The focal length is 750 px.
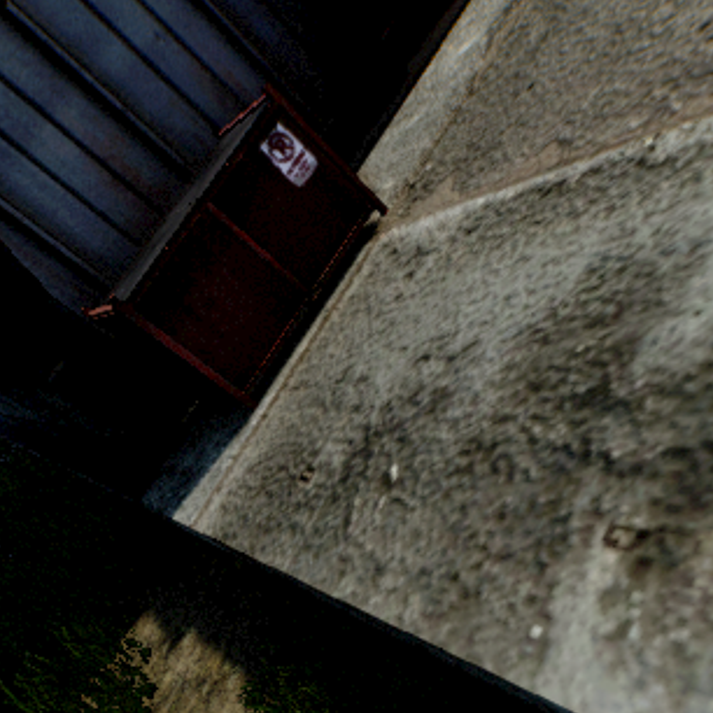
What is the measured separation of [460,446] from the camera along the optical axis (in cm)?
328

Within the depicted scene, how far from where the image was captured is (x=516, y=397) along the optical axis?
3213 mm

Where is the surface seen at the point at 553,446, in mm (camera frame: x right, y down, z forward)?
(759, 360, 2819)

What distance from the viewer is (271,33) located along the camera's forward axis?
300 inches

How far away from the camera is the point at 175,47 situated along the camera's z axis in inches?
282

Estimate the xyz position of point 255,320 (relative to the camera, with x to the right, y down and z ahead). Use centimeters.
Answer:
(-73, -21, 563)

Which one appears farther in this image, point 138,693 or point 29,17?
point 29,17

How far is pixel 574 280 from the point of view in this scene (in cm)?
347

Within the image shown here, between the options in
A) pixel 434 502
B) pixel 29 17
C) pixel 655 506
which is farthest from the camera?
pixel 29 17

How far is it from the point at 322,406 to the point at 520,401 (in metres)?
1.78

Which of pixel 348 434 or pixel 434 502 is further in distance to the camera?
pixel 348 434

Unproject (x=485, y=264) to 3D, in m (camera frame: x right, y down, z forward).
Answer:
(0.72, -0.46, 4.26)

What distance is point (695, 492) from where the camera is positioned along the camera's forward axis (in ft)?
7.18

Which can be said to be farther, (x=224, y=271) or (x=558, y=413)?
(x=224, y=271)

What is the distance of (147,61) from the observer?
702 cm

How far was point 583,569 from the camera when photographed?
2.30 meters

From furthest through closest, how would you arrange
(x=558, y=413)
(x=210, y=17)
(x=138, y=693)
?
1. (x=210, y=17)
2. (x=138, y=693)
3. (x=558, y=413)

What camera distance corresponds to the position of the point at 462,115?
20.4 feet

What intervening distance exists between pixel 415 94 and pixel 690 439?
19.8 feet

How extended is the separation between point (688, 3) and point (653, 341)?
101 inches

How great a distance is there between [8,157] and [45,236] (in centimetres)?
63

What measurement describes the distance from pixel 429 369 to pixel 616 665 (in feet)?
7.07

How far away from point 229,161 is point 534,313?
2838mm
